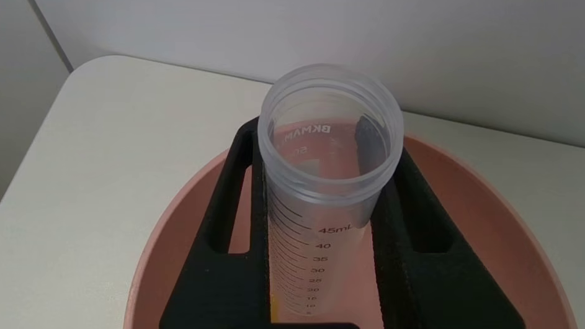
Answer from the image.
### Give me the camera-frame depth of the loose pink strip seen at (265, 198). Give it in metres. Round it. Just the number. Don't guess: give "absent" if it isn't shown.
absent

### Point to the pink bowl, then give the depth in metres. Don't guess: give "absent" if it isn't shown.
(476, 221), 0.17 meters

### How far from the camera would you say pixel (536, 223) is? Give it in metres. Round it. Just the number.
0.24

